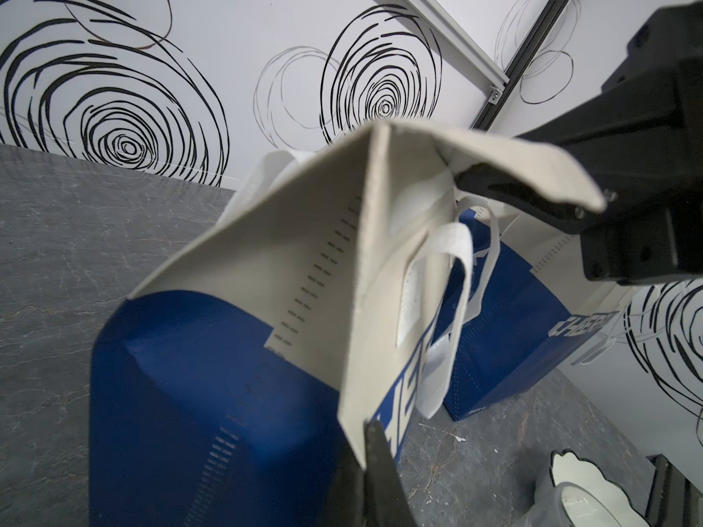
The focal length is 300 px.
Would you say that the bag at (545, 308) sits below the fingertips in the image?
No
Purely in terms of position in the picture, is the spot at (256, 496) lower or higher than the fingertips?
Lower
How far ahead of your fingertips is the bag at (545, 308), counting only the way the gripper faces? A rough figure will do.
Approx. 20 cm
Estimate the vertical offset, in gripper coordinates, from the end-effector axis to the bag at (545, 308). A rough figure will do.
9 cm down
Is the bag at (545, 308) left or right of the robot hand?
Right
